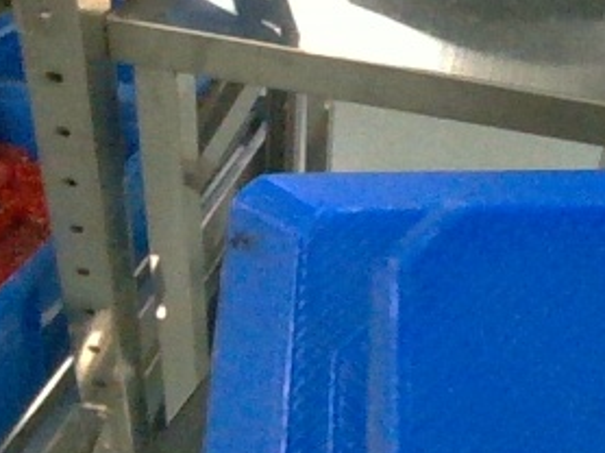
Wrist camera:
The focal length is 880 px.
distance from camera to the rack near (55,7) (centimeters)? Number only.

64.3

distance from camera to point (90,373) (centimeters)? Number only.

89.9

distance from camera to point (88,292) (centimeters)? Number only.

83.4

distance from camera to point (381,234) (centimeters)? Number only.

6.6

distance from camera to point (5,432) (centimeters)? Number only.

91.8

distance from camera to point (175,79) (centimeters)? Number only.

71.1

